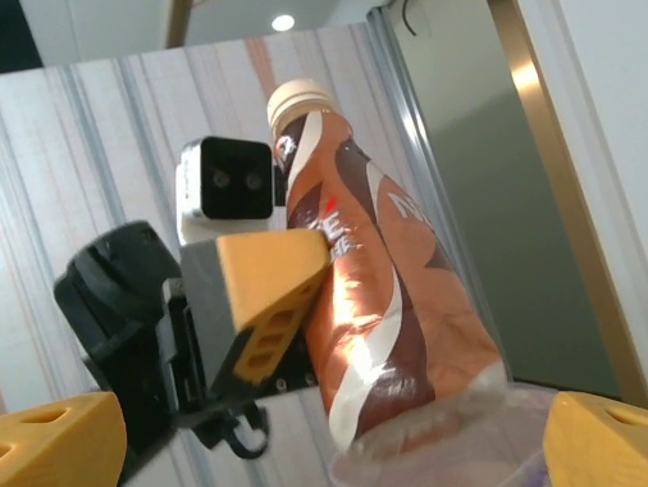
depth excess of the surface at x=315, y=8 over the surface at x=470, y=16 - 2.8 ft
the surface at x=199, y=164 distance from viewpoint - 0.8 ft
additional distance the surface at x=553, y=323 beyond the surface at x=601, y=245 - 6.5 ft
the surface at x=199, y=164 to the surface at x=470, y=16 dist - 9.5 ft
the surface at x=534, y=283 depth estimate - 9.1 ft
